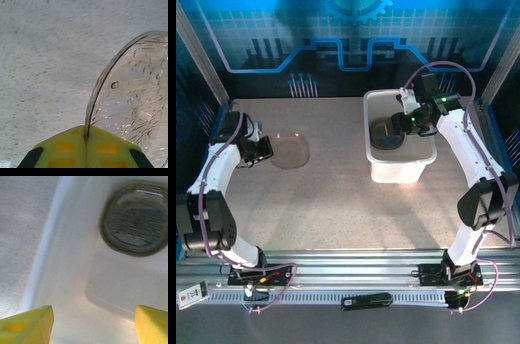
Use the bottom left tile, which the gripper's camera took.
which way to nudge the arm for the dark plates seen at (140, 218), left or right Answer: right
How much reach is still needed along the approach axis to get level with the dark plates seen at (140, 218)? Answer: 22.9 cm
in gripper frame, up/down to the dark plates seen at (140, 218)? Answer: 2.7 cm up
